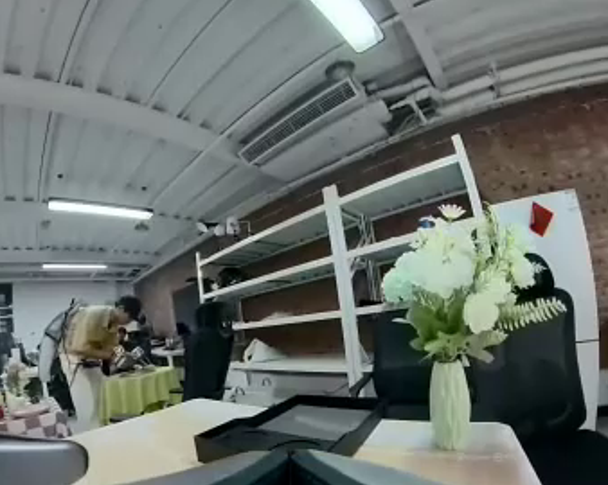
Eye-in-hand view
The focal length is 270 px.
nearest pick (point [297, 121], point [117, 221]): Point [297, 121]
camera range to point [236, 135]: 2.8m
point [204, 130] z distance from camera: 2.5m
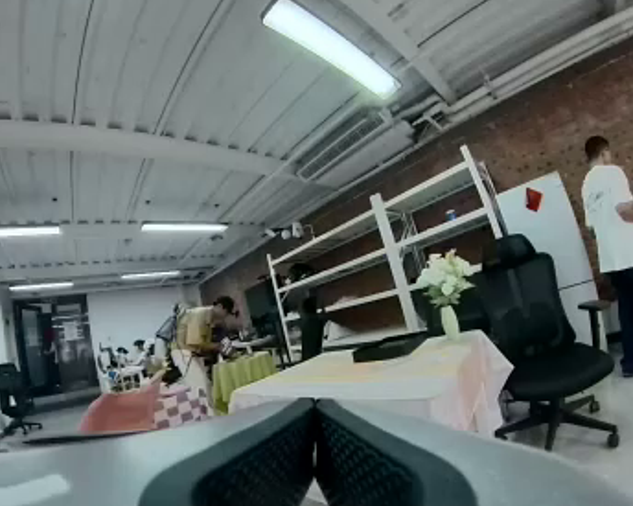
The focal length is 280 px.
nearest pick (point [159, 52], point [374, 260]): Point [159, 52]
camera range to point [146, 254]: 5.0m
point [122, 43] z distance from camera: 1.3m
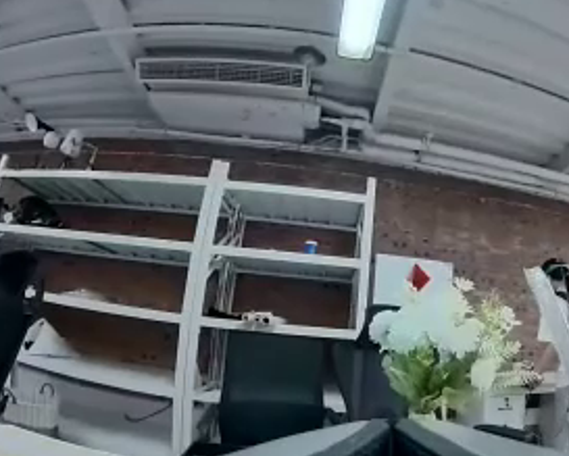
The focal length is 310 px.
nearest pick (point [526, 36], point [182, 94]): Point [526, 36]
camera range to point [384, 238]: 2.5m
point [174, 163] z distance from camera: 2.9m
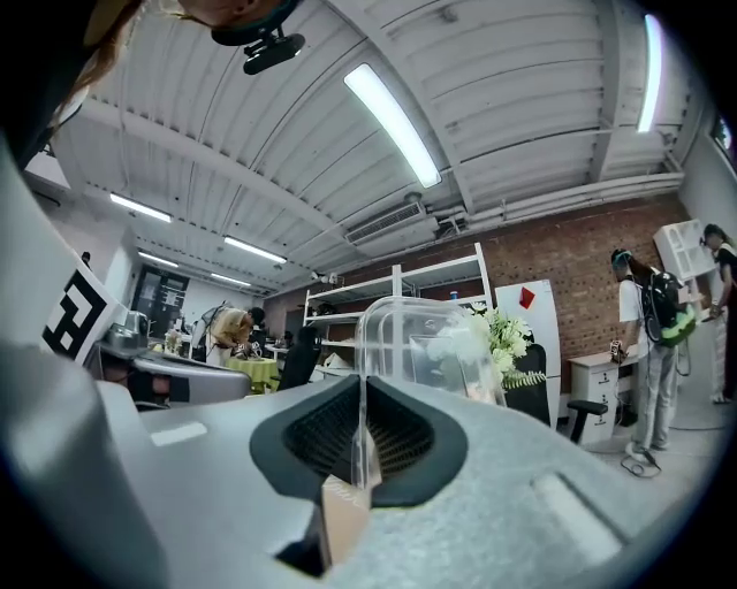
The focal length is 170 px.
nearest pick (point [248, 304], point [378, 251]): Point [378, 251]
camera range to point [234, 283]: 4.6m
point [493, 220] z distance from camera: 1.8m
